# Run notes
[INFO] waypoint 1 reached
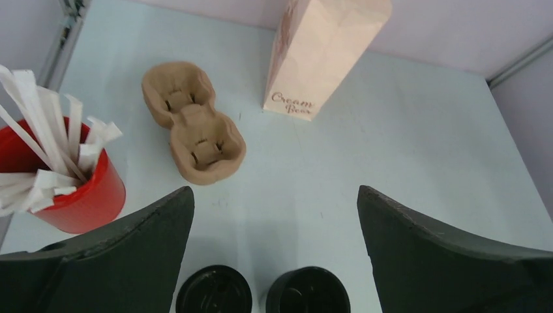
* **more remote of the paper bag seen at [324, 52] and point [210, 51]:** point [210, 51]
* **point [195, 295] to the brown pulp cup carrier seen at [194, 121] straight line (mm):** 250
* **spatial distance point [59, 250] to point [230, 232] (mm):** 408
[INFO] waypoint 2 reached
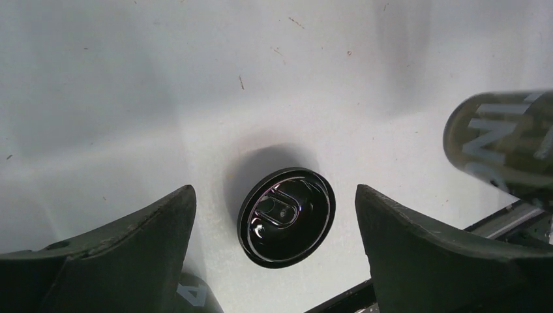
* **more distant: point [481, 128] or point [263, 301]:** point [263, 301]
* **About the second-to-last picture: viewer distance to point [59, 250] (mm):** 67
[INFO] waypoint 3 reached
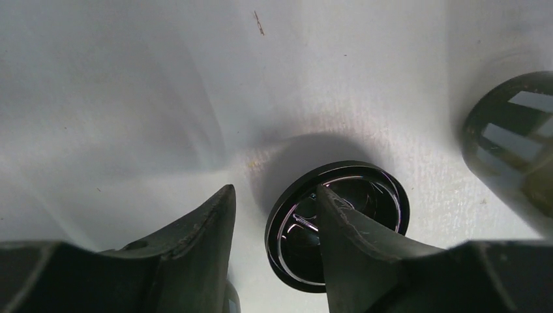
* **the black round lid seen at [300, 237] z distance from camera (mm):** 174
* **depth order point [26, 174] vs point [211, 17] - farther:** point [26, 174]
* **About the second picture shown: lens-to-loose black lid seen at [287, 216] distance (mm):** 249
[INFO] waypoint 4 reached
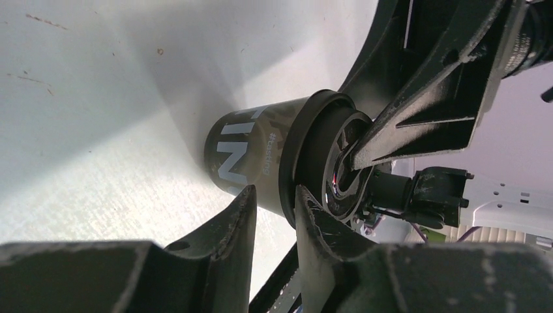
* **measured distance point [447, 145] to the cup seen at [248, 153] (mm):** 131
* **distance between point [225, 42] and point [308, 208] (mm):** 165
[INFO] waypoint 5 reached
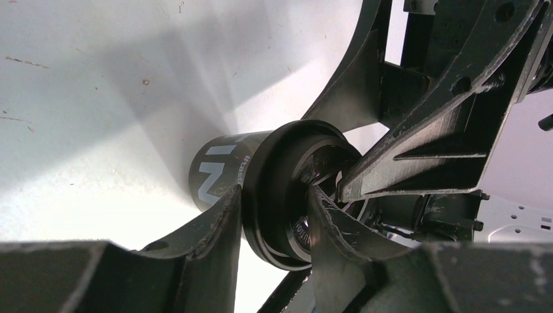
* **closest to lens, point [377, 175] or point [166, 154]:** point [377, 175]
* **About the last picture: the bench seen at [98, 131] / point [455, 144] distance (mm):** 206
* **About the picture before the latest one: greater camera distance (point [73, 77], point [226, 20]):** point [226, 20]
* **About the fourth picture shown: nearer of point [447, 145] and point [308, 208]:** point [308, 208]
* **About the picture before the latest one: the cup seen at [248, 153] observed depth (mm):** 172
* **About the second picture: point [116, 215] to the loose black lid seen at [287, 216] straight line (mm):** 134
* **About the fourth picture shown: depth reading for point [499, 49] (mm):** 147
